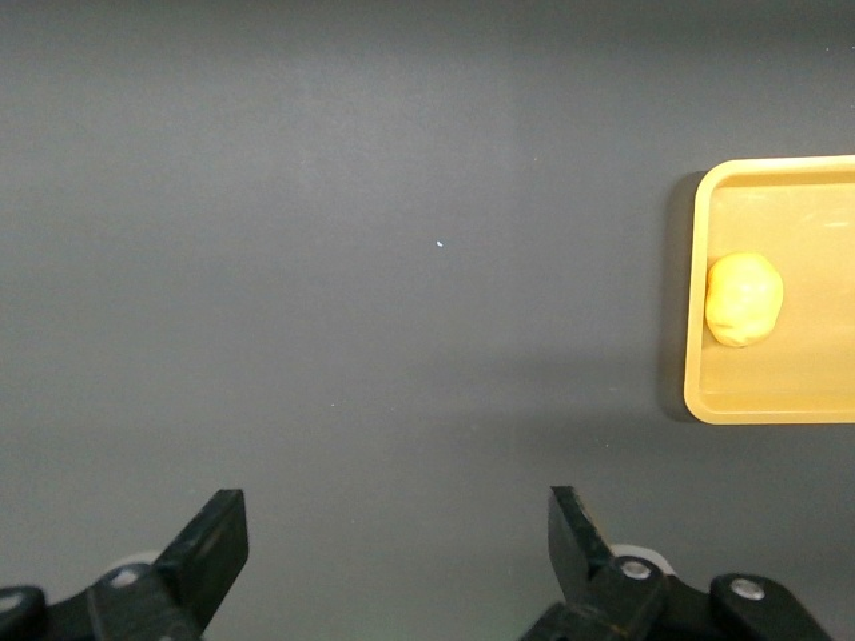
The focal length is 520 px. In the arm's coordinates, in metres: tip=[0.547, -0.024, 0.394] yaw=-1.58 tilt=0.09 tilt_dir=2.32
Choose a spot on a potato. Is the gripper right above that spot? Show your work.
Potato: at (742, 301)
Where the gripper would land: (447, 327)
Gap right in the image ~ 0.279 m
Gap up in the image ~ 0.033 m
Image right, in the arm's axes = (cos(yaw), sin(yaw)) = (cos(-1.58), sin(-1.58)) = (-0.009, -1.000)
Image up, in the arm's axes = (-sin(yaw), cos(yaw)) = (1.000, -0.009)
Move = gap right * image right + gap up * image up = 0.279 * (-0.009, -1.000) + 0.033 * (1.000, -0.009) = (0.030, -0.279) m
New position = tip + move = (0.547, -0.024) + (0.030, -0.279) = (0.577, -0.303) m
Distance to move = sqrt(0.030**2 + (-0.279)**2) = 0.281 m
Lined up (within 0.02 m)? 0.281 >= 0.02, so no
